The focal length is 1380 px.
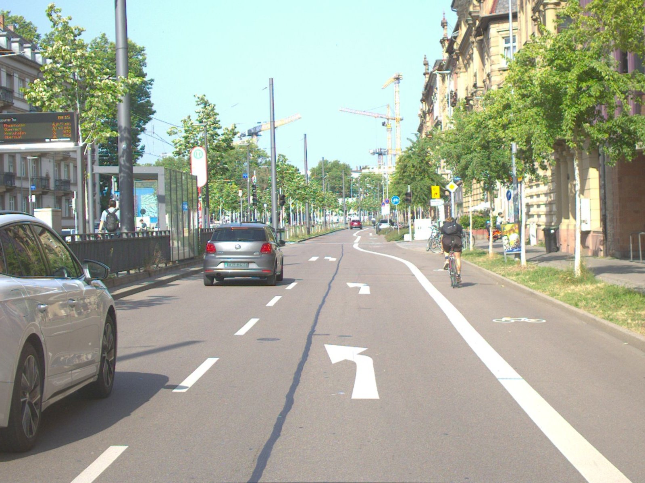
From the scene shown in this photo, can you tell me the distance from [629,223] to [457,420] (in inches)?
1240

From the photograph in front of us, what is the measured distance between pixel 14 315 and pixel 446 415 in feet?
13.0

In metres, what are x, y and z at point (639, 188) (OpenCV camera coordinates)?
(9.33, -1.56, 40.63)

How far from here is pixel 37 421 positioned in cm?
917

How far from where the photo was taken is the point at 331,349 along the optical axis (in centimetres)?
1639

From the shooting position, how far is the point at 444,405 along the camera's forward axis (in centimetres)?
1160

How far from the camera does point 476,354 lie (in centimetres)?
1587

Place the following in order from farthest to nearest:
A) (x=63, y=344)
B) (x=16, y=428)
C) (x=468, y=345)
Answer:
1. (x=468, y=345)
2. (x=63, y=344)
3. (x=16, y=428)

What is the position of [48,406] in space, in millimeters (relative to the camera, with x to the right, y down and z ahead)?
(-1838, 1098, 9252)

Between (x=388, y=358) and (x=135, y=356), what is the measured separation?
2.83m

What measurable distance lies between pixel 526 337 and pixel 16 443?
34.7 ft

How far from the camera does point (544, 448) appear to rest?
30.8ft

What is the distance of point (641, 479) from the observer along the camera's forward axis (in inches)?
326

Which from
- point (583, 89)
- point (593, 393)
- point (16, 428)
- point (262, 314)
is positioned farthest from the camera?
point (583, 89)

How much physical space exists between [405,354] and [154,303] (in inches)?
394

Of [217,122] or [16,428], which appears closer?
[16,428]

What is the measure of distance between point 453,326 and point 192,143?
31730 mm

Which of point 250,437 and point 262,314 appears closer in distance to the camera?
point 250,437

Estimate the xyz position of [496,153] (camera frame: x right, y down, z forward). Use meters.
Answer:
(5.91, -2.98, 47.03)

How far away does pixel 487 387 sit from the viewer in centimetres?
1296

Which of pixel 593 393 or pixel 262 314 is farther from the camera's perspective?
pixel 262 314

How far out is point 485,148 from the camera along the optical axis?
39.3 m

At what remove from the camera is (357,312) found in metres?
22.6
